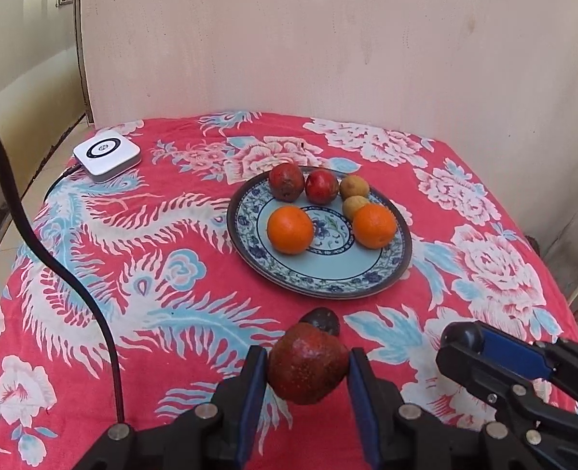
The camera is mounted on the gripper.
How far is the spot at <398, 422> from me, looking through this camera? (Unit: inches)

I'd say 2.6 inches.

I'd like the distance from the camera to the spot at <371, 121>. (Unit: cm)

Roughly 41.8 centimetres from the viewpoint.

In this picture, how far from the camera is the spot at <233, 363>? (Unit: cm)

15.7 centimetres.

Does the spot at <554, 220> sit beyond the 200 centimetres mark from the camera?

No

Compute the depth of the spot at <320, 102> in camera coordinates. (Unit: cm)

Looks like 38.7 centimetres.

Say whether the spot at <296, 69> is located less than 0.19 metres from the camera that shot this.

No

